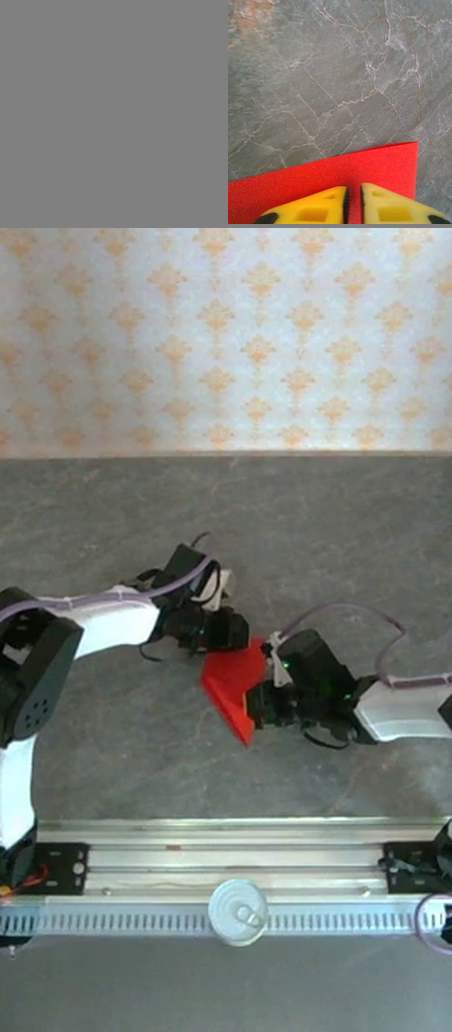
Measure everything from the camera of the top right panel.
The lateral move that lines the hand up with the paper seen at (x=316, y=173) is 0.015 meters to the left.
